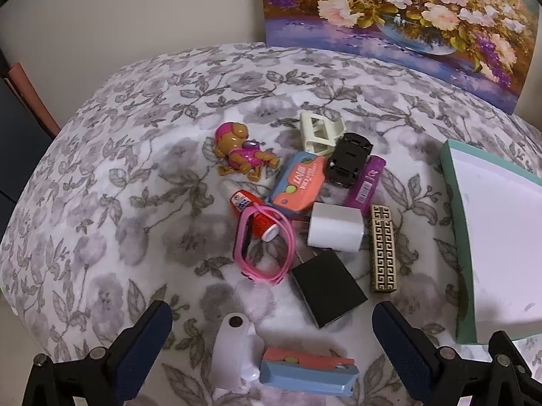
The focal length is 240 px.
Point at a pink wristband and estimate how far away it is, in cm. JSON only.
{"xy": [272, 214], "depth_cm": 19.2}
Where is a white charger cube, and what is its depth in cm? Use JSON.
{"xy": [337, 226], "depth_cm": 17.8}
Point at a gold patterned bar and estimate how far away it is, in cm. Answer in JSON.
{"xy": [384, 280], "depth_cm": 17.8}
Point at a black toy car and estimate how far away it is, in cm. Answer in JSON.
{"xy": [348, 160], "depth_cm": 21.4}
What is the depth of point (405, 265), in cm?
19.3
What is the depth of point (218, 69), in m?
0.37
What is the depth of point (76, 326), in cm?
19.7
